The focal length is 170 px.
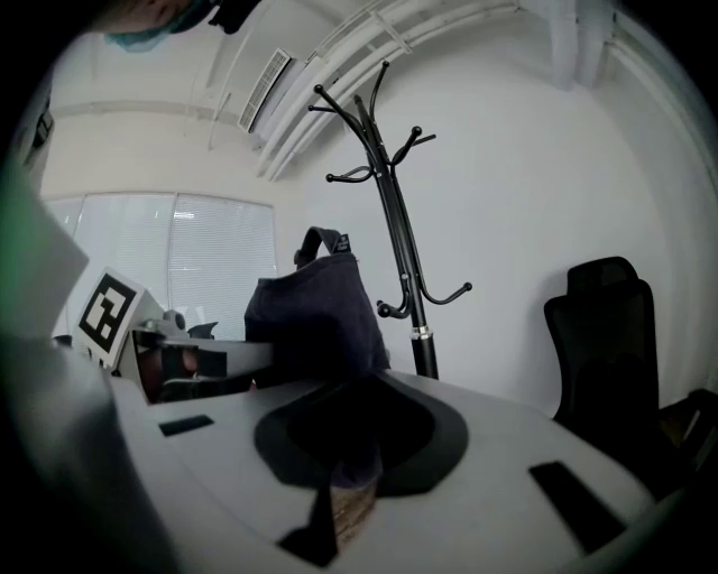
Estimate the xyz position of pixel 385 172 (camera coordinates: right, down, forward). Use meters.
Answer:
(0.054, -0.262, 0.351)

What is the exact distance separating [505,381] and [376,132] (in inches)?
47.60

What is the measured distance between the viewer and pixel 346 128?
138.6cm

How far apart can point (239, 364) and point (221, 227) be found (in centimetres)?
201.5

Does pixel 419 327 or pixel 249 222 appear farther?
pixel 249 222

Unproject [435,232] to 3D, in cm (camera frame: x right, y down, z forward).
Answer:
(42.2, -29.5, 90.3)

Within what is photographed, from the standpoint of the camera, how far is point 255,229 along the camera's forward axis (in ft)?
5.487

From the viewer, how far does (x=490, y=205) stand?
2.272 feet

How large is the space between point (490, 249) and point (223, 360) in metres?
0.994

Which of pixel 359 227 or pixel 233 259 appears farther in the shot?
pixel 233 259

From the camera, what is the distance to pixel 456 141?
752mm

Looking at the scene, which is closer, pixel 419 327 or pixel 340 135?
pixel 419 327

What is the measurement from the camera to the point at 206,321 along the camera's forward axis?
121.6 cm

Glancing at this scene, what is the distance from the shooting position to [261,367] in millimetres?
114

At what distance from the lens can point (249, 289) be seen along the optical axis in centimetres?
154.3

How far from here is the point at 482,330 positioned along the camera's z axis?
756mm

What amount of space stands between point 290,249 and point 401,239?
1821 millimetres
